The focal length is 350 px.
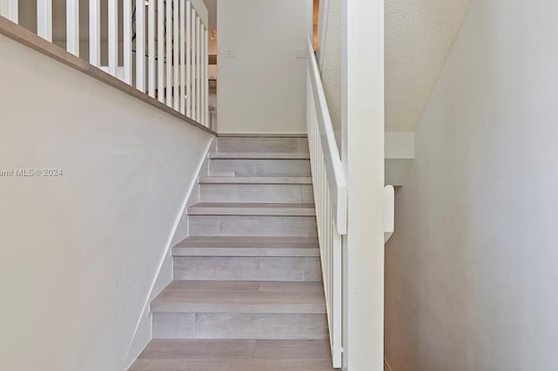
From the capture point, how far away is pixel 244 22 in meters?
3.86

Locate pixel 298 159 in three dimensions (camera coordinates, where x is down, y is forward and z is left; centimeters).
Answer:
(-22, 286, -15)

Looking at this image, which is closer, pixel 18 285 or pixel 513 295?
pixel 18 285

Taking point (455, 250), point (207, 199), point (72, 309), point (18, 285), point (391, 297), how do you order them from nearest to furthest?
point (18, 285), point (72, 309), point (455, 250), point (207, 199), point (391, 297)

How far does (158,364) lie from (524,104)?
5.80 feet

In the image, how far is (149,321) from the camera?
1624 millimetres

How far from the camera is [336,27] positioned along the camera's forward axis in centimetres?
210

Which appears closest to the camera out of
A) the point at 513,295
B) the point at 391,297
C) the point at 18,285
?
the point at 18,285

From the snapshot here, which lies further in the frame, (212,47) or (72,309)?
(212,47)

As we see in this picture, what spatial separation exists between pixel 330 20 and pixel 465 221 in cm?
136

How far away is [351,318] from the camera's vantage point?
1.20m

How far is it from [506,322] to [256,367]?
1059 mm

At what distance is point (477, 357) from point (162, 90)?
209cm

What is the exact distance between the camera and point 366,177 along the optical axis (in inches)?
46.3

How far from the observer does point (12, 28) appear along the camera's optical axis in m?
0.79

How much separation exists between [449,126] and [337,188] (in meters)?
1.20

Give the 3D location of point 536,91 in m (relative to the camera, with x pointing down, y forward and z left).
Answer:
(-0.34, 1.31, -0.93)

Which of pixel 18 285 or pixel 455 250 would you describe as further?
pixel 455 250

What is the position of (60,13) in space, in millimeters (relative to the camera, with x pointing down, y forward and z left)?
(-1228, 2398, 1562)

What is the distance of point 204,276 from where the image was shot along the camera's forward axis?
78.2 inches

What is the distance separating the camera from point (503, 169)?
1550 millimetres

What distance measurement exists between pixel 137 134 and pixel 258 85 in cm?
260

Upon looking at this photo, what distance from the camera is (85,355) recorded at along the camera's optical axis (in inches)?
44.2
